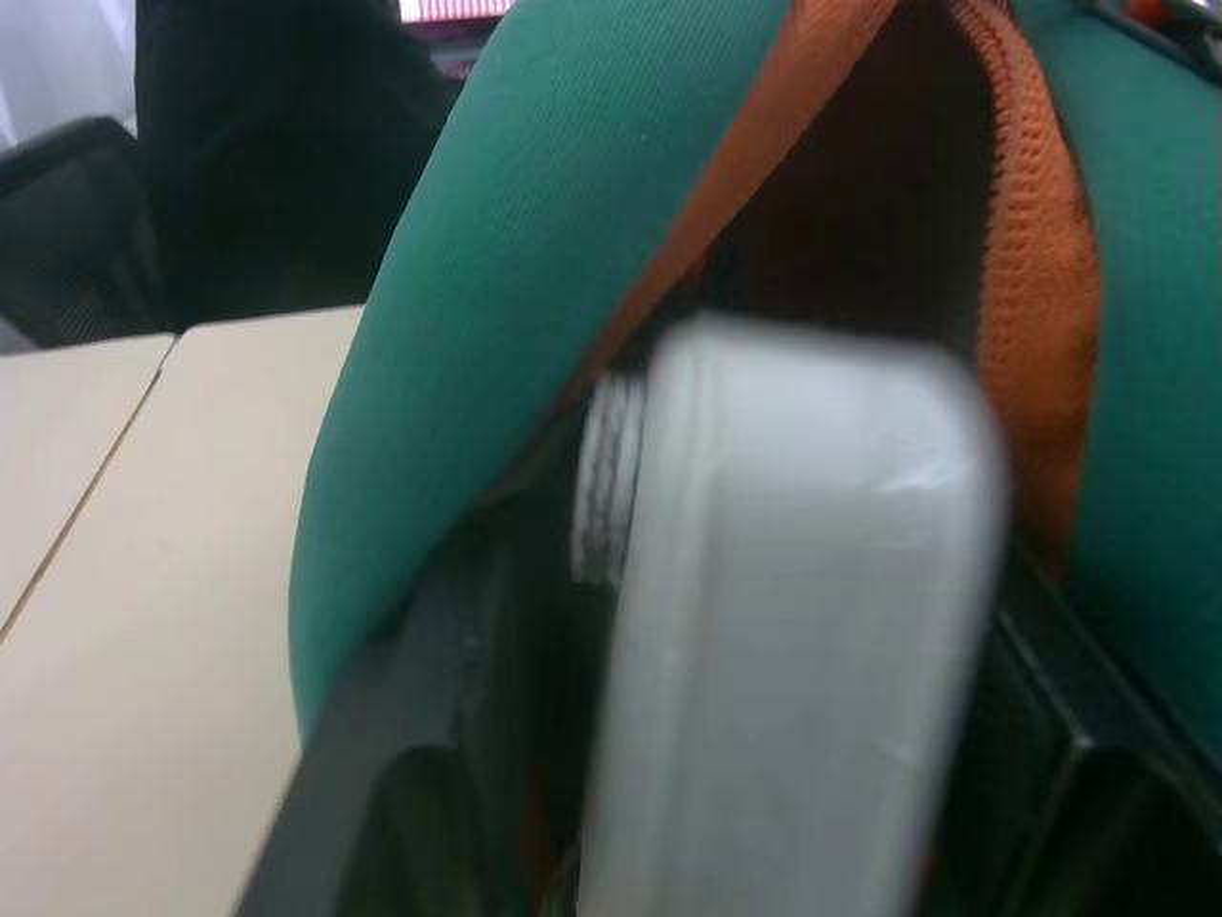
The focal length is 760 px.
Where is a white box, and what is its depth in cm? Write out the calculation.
Pixel: (781, 650)
Endpoints: (617, 612), (974, 664)
Span in pixels = √((974 - 617)² + (664 - 612)²) = 361 px
Real span ≈ 2.9 cm
Distance from the camera = focal length · real span / span in pixels = 760 · 2.9 / 361 = 6.1 cm
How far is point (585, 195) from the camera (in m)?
0.064
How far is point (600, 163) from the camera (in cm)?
6.4
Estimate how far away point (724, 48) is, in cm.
6.4
